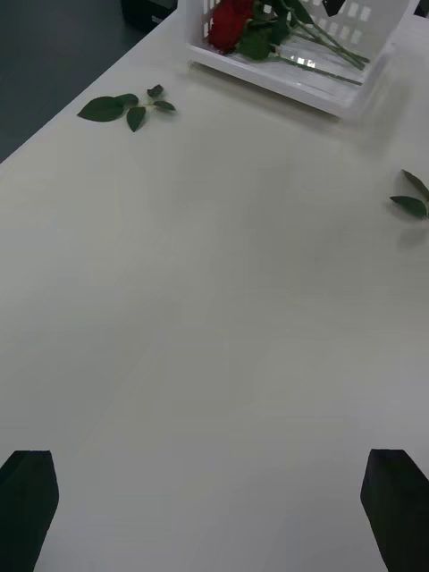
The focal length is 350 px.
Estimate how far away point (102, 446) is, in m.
0.347
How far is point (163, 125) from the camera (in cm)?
58.0
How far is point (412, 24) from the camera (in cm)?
80.7
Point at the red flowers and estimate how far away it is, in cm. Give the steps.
Pixel: (230, 22)
Edges: (212, 14), (243, 29)
Apparent size = sqrt((243 - 212)^2 + (29 - 14)^2) = 34 px
Physical size ≈ 6.2 cm
Depth = focal length * physical size / apparent size = 350 * 6.2 / 34 = 63.8 cm
